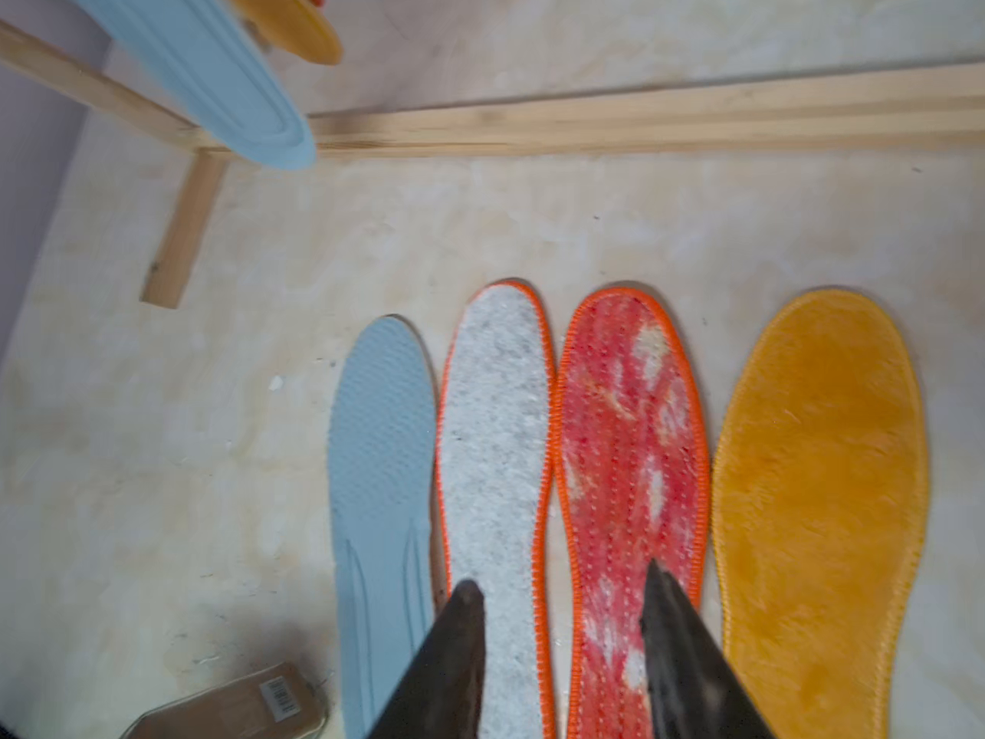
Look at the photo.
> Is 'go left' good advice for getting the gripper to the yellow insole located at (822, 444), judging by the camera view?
no
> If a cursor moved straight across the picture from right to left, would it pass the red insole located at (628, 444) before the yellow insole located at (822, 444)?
no
